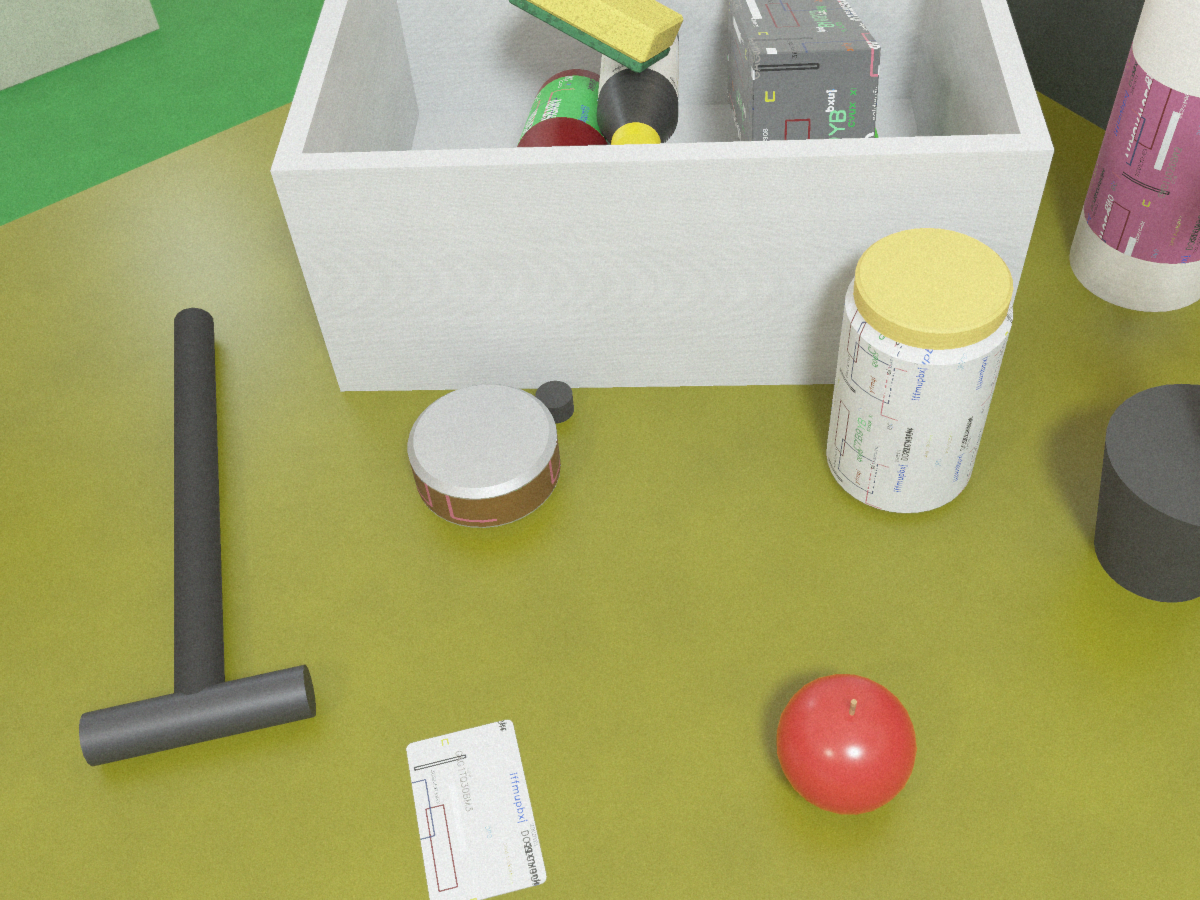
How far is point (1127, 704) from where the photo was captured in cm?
61.9

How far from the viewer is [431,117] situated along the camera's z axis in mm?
961

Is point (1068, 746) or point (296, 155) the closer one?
point (1068, 746)

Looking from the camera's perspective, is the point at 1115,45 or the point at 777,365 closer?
the point at 777,365

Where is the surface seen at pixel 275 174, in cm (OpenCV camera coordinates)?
(-17.0, -14.4, 65.7)

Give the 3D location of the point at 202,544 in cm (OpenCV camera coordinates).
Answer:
(-21.6, 5.1, 68.5)

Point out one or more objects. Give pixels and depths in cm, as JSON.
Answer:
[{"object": "box", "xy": [801, 70], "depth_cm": 70.6}, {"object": "hammer", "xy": [196, 596], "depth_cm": 66.1}]

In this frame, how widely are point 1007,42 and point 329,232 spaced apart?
1.268 ft

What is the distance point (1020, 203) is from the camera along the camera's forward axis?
656 mm

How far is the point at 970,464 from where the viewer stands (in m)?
0.686

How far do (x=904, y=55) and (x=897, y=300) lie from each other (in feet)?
1.260

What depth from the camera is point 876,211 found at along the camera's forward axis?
66.3 cm

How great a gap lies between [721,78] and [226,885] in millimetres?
648

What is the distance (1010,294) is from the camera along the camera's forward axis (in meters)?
0.604

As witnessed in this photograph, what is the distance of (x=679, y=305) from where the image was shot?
0.720 metres

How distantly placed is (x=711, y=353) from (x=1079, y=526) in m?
0.228

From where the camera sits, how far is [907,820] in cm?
58.7

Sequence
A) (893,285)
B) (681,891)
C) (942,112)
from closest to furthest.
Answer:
(681,891)
(893,285)
(942,112)
